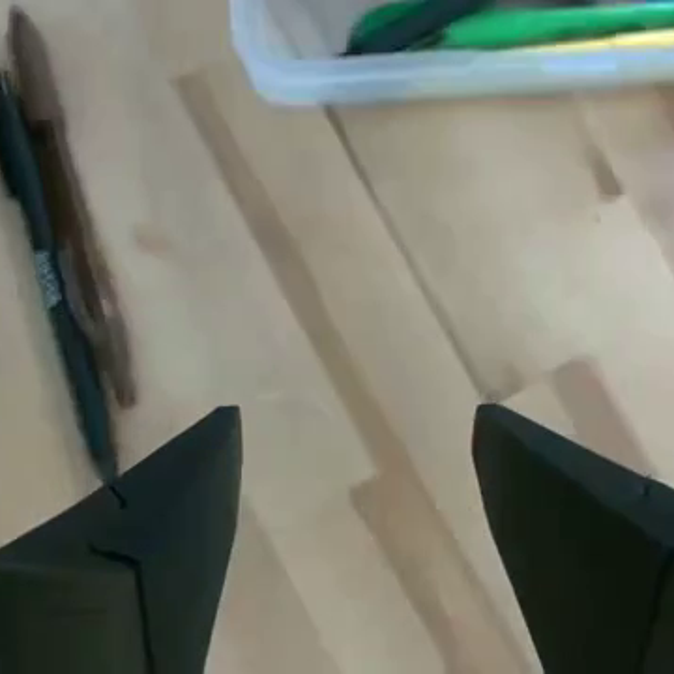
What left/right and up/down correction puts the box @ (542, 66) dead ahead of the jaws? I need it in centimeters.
right 6.2, then up 6.9
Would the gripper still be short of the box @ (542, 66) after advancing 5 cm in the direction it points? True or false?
true
